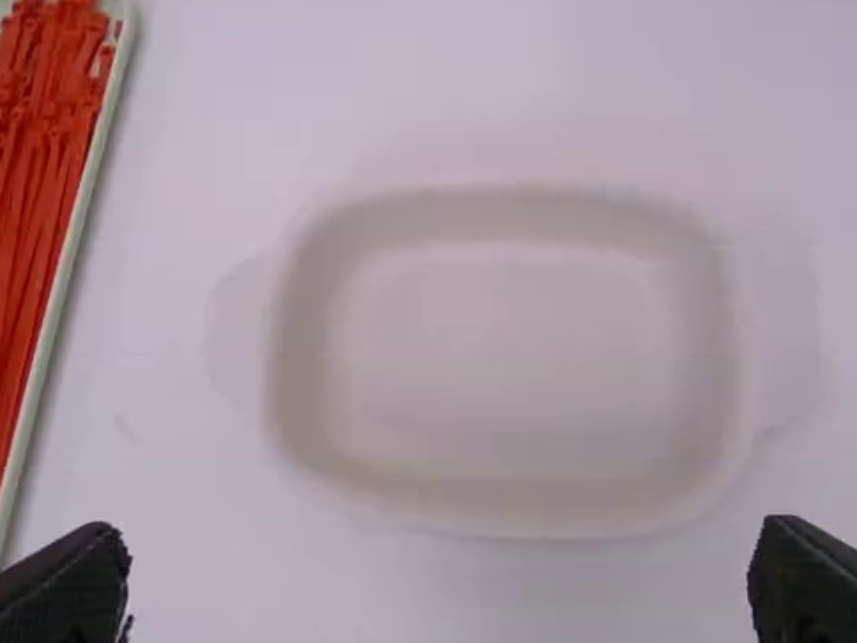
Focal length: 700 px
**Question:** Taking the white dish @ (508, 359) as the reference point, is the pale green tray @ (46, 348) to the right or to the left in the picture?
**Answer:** Left

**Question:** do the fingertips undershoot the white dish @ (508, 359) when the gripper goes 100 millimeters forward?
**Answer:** Yes

